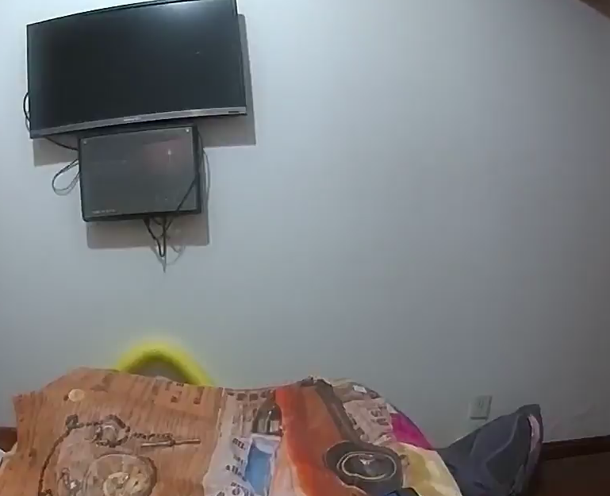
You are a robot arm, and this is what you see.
Looking from the camera, how much further away is the point @ (499, 459) than the spot at pixel (262, 471)? Tell me briefly.

Close to 2.3 feet.

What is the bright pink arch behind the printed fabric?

The arch behind the printed fabric is yellow, not pink, and what it belongs to isn't clear.

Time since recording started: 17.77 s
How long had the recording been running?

The recording had been running for 17.77 s.

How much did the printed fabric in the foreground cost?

I can't tell the fabric's price from a photo.

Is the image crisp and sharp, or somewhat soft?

The image is somewhat soft, with fine details smeared.

How far away from the viewer does the spot at pixel (2, 32) sit? Tell me briefly.

That's 4.9 feet.

What's the depth to the spot at pixel (266, 47)? Tell me briefly.

The camera is 5.2 feet from the spot at pixel (266, 47).

Check if the spot at pixel (443, 479) is closer to camera than the spot at pixel (262, 196).

yes

